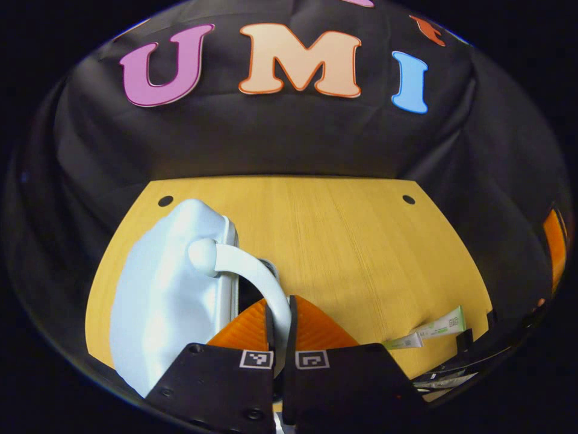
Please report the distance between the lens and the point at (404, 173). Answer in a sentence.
Looking through the camera, the point at (404, 173) is about 578mm away.
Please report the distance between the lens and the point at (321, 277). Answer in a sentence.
Looking through the camera, the point at (321, 277) is about 333mm away.
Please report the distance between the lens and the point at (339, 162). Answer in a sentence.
Looking through the camera, the point at (339, 162) is about 560mm away.
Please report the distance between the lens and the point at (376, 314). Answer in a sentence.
Looking through the camera, the point at (376, 314) is about 273mm away.
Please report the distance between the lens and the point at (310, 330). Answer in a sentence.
Looking through the camera, the point at (310, 330) is about 84mm away.
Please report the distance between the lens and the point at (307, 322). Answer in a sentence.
Looking through the camera, the point at (307, 322) is about 93mm away.
